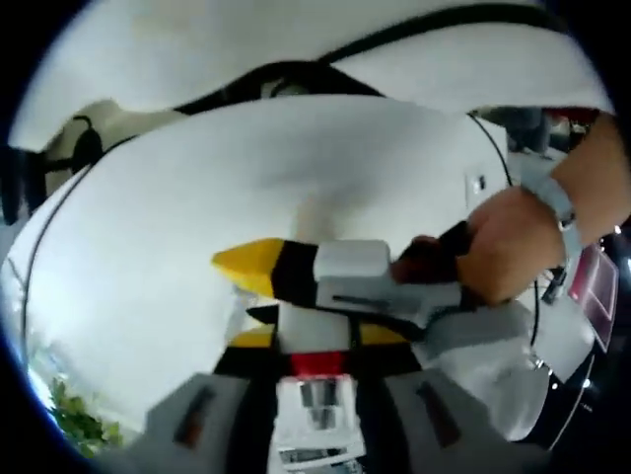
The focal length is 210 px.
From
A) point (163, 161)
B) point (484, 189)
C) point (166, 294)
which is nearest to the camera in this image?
point (163, 161)

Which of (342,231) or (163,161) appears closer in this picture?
(163,161)

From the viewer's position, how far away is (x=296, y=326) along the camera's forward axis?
0.095 meters

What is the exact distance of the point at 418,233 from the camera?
0.235 metres

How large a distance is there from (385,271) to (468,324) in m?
0.046

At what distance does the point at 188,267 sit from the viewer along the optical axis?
0.591 ft

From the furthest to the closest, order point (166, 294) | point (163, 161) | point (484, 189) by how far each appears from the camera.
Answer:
point (484, 189)
point (166, 294)
point (163, 161)

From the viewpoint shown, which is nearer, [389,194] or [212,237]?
[212,237]

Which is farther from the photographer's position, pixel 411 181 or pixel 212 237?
pixel 411 181

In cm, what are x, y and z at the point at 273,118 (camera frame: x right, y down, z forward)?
(-3.7, -10.0, 15.4)

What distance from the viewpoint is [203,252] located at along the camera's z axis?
0.179 metres

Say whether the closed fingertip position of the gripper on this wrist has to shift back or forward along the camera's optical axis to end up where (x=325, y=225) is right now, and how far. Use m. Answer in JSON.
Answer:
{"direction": "forward", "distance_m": 0.073}

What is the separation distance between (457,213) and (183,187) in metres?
0.332

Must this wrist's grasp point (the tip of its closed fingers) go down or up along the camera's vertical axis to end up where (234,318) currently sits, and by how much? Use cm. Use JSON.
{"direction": "down", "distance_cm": 3.9}

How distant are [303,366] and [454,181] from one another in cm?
26.9

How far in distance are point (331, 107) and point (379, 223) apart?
0.128 m

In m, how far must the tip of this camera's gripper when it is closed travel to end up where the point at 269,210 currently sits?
0.109

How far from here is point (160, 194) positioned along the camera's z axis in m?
0.149

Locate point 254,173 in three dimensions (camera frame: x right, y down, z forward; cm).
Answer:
(-5.3, -5.3, 16.8)

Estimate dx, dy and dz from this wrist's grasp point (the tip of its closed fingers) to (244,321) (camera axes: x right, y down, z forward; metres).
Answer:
(-0.096, 0.045, 0.088)

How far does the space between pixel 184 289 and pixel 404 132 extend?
29.0cm

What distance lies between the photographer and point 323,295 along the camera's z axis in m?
0.089

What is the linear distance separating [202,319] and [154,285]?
7.1 centimetres

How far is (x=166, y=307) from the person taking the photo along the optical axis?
0.616ft

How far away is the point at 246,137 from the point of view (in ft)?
0.508

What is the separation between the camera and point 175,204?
157mm

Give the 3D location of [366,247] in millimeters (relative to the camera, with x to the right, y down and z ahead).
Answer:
(22, 6, 90)
